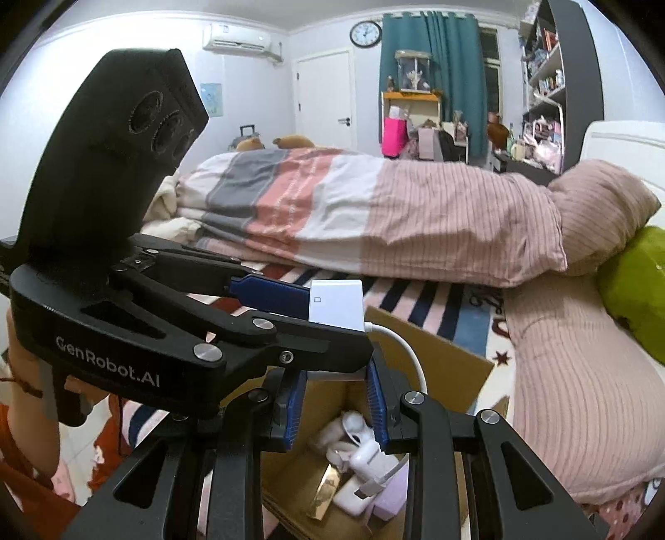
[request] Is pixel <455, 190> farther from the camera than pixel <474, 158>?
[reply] no
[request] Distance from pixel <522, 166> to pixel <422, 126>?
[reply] ~1.66 m
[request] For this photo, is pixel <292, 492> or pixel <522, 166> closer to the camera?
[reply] Pixel <292, 492>.
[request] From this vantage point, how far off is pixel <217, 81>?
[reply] Roughly 1.91 m.
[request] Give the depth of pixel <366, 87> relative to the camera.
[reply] Its depth is about 2.39 m.
